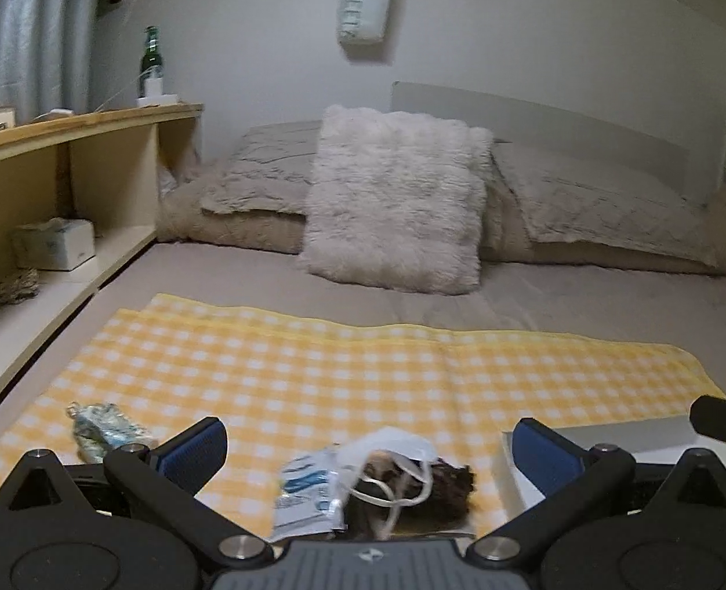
> I'd like the distance from the camera to the crumpled blue-green wrapper at (101,427). (in metres)
0.332 metres.
> How far does the camera sit from the white face mask at (399,448) in metres?
0.333 metres.
> What depth would a depth sensor at the camera report for the wooden shelf at (40,175) in metres?
0.743 metres.
> How far away from the viewer does point (84,297) sit in metres?
0.611 metres.
> Is the fluffy white cushion at (394,198) located more distant from the camera compared to the blue-and-white packet at (305,495)? Reply YES or NO.
YES.
